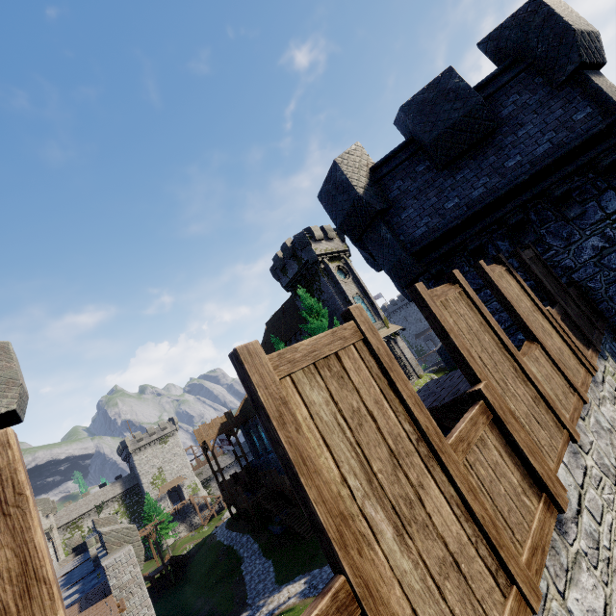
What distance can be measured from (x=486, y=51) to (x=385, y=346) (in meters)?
9.09

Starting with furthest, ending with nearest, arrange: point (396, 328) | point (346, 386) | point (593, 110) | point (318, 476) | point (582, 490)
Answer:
1. point (396, 328)
2. point (593, 110)
3. point (582, 490)
4. point (346, 386)
5. point (318, 476)

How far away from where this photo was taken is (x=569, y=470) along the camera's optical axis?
9.75ft

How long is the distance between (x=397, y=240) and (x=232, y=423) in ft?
145

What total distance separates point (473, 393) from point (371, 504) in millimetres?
1597

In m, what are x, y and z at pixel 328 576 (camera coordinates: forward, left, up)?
(24.00, -1.61, -20.89)

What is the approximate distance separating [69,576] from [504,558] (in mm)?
32903

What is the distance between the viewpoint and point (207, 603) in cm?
2967

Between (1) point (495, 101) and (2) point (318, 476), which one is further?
(1) point (495, 101)

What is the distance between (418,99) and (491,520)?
27.3 ft

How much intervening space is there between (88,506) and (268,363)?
81127 millimetres

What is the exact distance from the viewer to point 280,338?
42156mm

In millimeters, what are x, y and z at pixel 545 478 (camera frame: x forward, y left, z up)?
(2557, -1969, -1418)

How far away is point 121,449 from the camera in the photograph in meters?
66.1

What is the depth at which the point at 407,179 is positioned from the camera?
7.76 m

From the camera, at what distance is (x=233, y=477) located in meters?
44.7

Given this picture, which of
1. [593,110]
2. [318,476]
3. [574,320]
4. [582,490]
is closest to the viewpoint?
[318,476]

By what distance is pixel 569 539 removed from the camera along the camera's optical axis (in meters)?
2.46

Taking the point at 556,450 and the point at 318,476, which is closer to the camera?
the point at 318,476

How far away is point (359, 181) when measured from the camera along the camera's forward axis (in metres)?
7.82

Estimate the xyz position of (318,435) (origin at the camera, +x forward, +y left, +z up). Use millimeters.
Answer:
(1765, -58, -731)

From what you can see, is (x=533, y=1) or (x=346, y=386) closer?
(x=346, y=386)

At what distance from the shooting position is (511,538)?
84.0 inches
